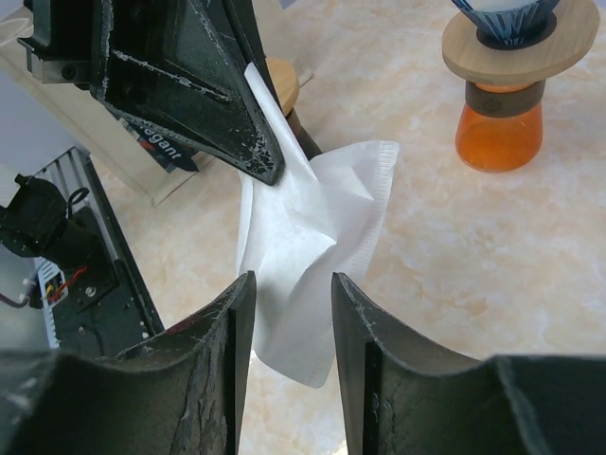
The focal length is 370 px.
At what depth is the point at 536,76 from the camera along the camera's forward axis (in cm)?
29.2

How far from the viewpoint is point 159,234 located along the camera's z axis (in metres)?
0.540

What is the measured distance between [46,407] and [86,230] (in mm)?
611

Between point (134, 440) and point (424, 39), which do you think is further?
point (424, 39)

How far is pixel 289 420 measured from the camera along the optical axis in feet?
1.146

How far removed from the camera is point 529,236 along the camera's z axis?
0.364 meters

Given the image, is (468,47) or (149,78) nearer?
(149,78)

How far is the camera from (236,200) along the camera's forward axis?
1.718 feet

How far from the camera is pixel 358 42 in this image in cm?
62.4

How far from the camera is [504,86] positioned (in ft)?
1.074

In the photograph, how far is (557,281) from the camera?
33.5 cm

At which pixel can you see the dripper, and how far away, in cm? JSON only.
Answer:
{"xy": [516, 59], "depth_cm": 30.0}

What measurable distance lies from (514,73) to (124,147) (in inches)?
18.52

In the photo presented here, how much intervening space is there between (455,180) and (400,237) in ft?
0.312

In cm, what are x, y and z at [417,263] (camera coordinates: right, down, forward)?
(12.0, 3.5, 38.8)

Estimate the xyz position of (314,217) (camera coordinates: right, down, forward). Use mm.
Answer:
(5, -5, 149)

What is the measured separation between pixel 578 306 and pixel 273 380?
0.288 meters

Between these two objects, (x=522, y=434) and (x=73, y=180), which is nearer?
(x=522, y=434)

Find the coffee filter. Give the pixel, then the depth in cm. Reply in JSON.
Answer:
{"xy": [322, 218], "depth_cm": 14.8}
